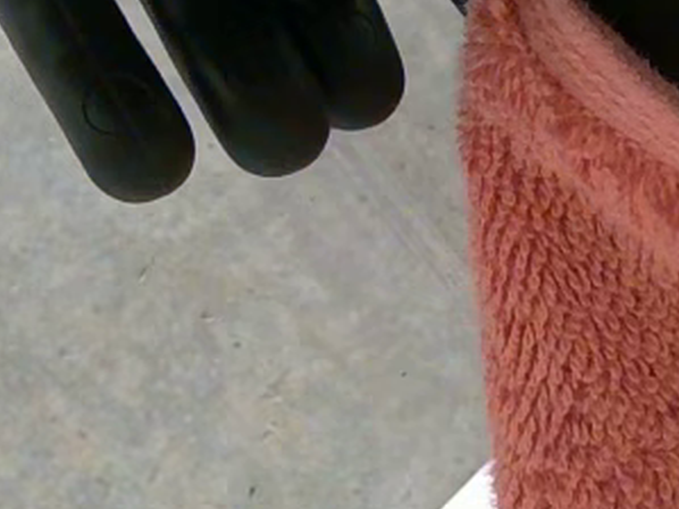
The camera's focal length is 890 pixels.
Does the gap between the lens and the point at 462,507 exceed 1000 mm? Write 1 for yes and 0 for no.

0

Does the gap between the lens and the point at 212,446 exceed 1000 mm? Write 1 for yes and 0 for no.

0

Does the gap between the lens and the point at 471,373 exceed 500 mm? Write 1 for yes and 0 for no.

1

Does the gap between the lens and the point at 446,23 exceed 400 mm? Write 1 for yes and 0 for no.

1

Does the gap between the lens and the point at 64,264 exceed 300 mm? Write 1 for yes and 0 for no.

1

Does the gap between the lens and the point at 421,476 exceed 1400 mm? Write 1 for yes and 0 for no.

0

